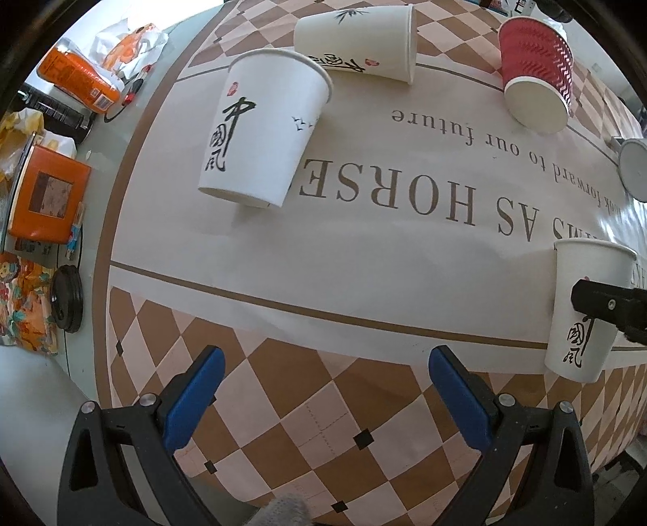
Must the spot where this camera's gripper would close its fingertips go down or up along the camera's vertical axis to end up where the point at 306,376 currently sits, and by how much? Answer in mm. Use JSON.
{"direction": "down", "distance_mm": 31}

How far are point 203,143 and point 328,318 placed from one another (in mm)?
178

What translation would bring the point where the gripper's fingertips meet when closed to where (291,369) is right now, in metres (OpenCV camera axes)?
(-0.022, 0.027, 0.023)

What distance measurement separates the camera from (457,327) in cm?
14.1

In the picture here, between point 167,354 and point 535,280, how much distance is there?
29.3 centimetres

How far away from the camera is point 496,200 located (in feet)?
0.461

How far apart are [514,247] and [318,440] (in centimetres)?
19.5

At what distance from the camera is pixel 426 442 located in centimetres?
13.8

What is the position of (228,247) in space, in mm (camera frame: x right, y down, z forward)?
(-68, -19, 164)

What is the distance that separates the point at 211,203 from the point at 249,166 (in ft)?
0.244

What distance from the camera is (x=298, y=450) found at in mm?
149

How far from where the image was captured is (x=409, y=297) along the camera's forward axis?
0.146 meters

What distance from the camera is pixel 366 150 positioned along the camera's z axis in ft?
0.508

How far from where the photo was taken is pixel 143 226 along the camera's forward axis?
178mm

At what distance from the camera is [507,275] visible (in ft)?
0.450

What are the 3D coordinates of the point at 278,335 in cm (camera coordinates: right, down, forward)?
(-3.1, 4.0, 15.6)

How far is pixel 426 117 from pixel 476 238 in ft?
0.326

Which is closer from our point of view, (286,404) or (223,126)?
(223,126)

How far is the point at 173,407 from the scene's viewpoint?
6.2cm

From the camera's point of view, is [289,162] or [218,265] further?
[218,265]

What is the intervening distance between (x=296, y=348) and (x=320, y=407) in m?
0.045

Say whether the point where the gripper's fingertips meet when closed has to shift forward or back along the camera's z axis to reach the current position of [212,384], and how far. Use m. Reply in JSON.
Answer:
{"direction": "back", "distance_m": 0.035}

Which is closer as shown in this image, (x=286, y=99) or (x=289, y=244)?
(x=286, y=99)

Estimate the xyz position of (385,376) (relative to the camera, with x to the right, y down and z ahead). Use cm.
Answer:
(3.8, 6.5, 14.5)

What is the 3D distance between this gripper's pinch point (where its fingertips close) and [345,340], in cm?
2.4
